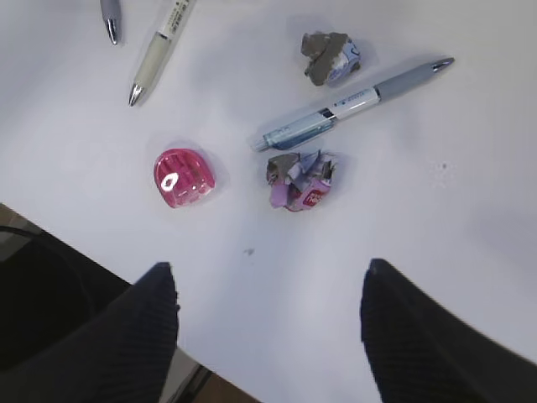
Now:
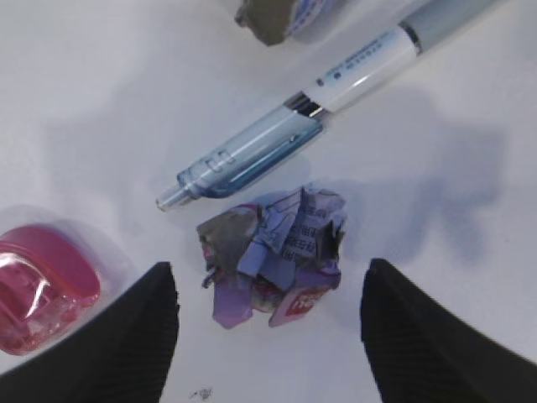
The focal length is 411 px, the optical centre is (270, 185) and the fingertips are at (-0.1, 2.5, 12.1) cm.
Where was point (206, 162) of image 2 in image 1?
[278, 131]
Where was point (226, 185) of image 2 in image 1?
[285, 144]
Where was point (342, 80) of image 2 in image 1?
[345, 105]
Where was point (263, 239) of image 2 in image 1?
[299, 165]
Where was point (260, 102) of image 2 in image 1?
[307, 110]
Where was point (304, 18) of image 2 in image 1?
[333, 77]
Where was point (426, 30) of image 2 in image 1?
[383, 91]
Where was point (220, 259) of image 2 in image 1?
[279, 170]
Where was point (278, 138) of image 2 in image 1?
[313, 126]
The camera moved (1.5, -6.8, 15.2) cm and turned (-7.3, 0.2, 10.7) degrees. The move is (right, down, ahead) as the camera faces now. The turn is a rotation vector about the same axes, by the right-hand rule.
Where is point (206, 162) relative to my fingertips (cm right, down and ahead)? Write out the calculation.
In image 1: (278, 131)
Lens distortion: small
With the camera's turn undone = (278, 131) rotated by (7.3, -0.2, -10.7) degrees = (261, 76)
Shift in y = 76 - 162 = -86 px
Pixels from centre = 76 - 185 = -109 px
Depth = (focal length × move down - pixels from centre × move ahead) / shift = (411 × (-6.8) - (-109) × 15.2) / (-86) = (-2794.8 - (-1656.8)) / (-86) = -1138 / (-86) = 13.2 cm
Right of the camera = (x - centre x) × depth / focal length = (206 - 270) × 13.2 / 411 = -2.1 cm
Down from the camera = (y - centre y) × depth / focal length = (162 - 185) × 13.2 / 411 = -0.7 cm
Offset = (right, down, depth) - fingertips = (-2.1, -0.7, 13.2) - (-0.1, 2.5, 12.1) = (-2.0, -3.2, 1.1) cm
Between the fingers? no
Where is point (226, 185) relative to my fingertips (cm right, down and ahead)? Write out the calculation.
In image 1: (285, 144)
Lens distortion: small
With the camera's turn undone = (285, 144) rotated by (7.3, -0.2, -10.7) degrees = (271, 88)
Shift in y = 88 - 185 = -97 px
Pixels from centre = 88 - 185 = -97 px
Depth = (focal length × move down - pixels from centre × move ahead) / shift = (411 × (-6.8) - (-97) × 15.2) / (-97) = (-2794.8 - (-1474.4)) / (-97) = -1320.4 / (-97) = 13.6 cm
Right of the camera = (x - centre x) × depth / focal length = (226 - 270) × 13.6 / 411 = -1.5 cm
Down from the camera = (y - centre y) × depth / focal length = (185 - 185) × 13.6 / 411 = 0.0 cm
Offset = (right, down, depth) - fingertips = (-1.5, 0.0, 13.6) - (-0.1, 2.5, 12.1) = (-1.4, -2.5, 1.5) cm
Between the fingers? no
